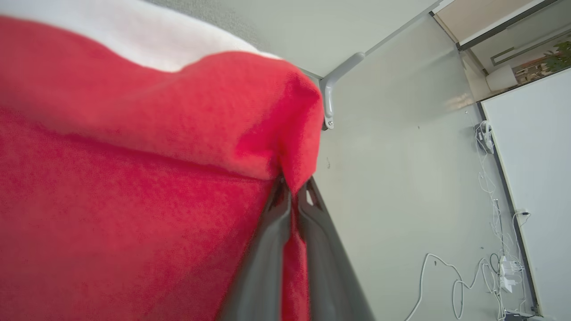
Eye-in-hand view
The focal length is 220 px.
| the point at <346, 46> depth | 0.66 metres. |
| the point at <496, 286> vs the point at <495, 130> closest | The point at <496, 286>. |
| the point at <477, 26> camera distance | 2.79 metres. |
